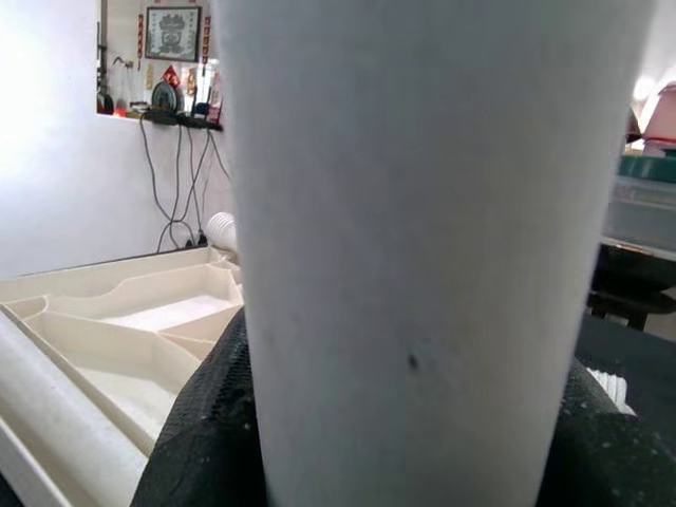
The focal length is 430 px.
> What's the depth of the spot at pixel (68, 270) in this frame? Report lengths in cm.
40.0 cm or so.
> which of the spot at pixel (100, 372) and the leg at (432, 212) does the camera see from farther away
The more distant is the spot at pixel (100, 372).
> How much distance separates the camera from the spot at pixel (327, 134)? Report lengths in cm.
It's 5.2 cm away.
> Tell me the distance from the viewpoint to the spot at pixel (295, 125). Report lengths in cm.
5.3 cm or so.
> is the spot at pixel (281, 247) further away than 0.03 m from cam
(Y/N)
Y
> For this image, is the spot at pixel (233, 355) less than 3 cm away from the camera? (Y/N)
N
